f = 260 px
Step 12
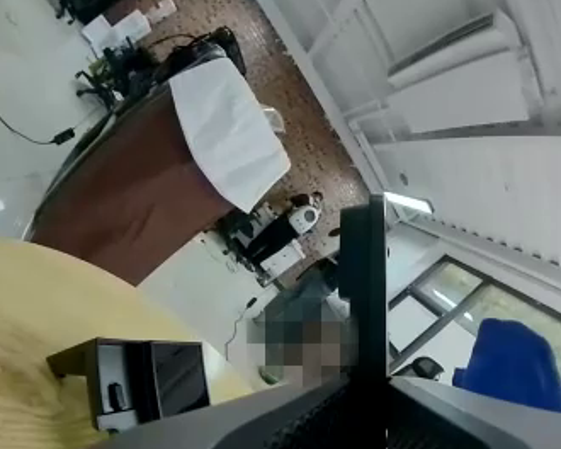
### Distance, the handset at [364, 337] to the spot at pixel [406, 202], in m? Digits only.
3.73

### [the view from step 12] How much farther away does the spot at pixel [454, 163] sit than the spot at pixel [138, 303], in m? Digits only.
2.20

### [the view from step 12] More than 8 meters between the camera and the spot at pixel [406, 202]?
no

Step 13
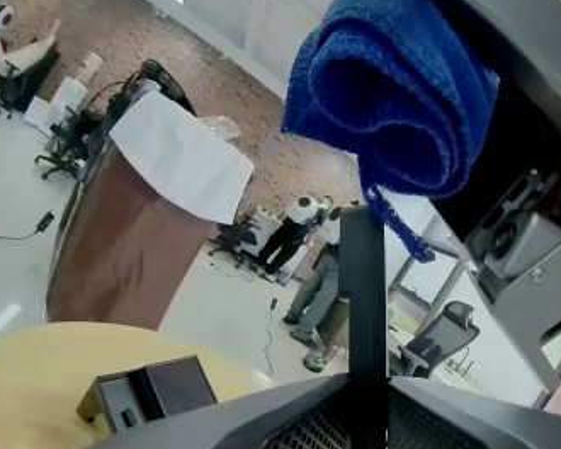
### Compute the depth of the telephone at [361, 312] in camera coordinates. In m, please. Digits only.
0.09

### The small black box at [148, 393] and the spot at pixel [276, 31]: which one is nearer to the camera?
small black box at [148, 393]

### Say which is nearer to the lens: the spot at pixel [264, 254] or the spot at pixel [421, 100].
spot at pixel [421, 100]

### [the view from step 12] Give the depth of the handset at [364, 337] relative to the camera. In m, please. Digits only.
0.09

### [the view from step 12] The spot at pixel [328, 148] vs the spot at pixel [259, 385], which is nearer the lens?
spot at pixel [259, 385]

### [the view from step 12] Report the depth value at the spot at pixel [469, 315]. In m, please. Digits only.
2.47

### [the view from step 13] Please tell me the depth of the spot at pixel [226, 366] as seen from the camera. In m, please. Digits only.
0.44

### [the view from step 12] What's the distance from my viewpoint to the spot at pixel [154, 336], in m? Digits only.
0.36

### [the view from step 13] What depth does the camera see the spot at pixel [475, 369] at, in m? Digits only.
1.98

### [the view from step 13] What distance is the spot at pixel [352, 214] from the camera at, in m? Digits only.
0.10

